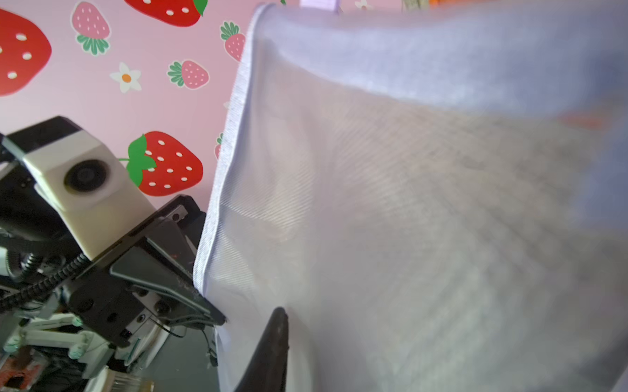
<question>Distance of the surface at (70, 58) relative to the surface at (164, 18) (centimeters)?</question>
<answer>21.6 cm</answer>
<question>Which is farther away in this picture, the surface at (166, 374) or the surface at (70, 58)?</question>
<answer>the surface at (166, 374)</answer>
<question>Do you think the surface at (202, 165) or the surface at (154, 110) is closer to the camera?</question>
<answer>the surface at (154, 110)</answer>
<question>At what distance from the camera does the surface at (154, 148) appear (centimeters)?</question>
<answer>61.2 cm</answer>
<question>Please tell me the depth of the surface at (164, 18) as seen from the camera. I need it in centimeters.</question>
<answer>54.4 cm</answer>
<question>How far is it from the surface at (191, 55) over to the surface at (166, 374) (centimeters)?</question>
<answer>77.9 cm</answer>
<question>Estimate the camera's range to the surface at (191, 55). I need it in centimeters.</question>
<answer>59.3 cm</answer>
